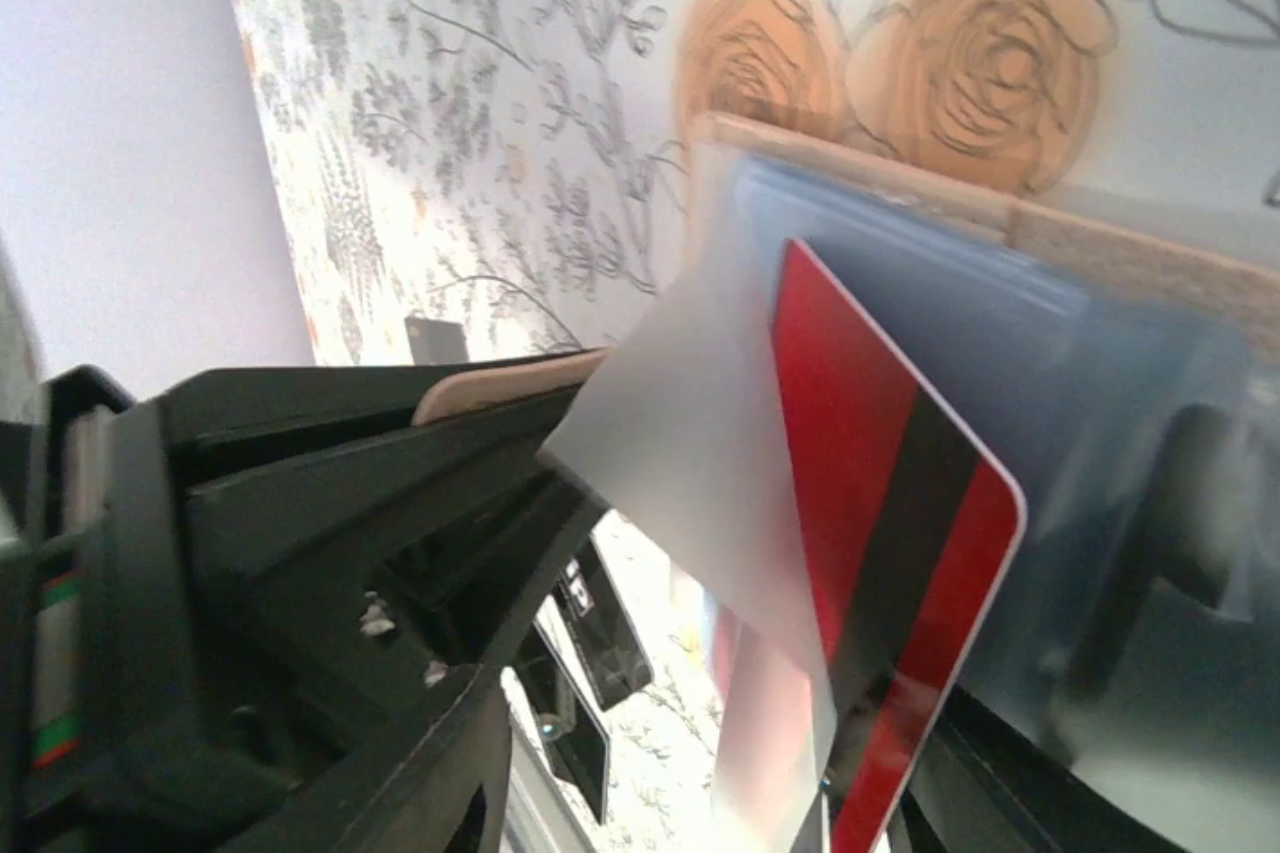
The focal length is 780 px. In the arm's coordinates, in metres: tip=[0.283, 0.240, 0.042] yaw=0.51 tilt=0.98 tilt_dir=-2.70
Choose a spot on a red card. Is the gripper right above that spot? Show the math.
Red card: at (909, 500)
Spot straight below the gripper: (817, 648)
Error right in the image ≈ 0.013 m
Error up in the image ≈ 0.027 m
Image right, in the arm's axes = (cos(yaw), sin(yaw)) = (cos(0.51), sin(0.51)) = (0.873, 0.488)
Image up, in the arm's axes = (-sin(yaw), cos(yaw)) = (-0.488, 0.873)
Move = error right × image right + error up × image up = 0.013 × (0.873, 0.488) + 0.027 × (-0.488, 0.873) = (-0.002, 0.030) m
New position = tip + move = (0.283, 0.240) + (-0.002, 0.030) = (0.281, 0.270) m
Length of the move = √((-0.002)² + 0.030²) = 0.030 m
Lined up (within 0.02 m)? 0.030 ≥ 0.02, so no
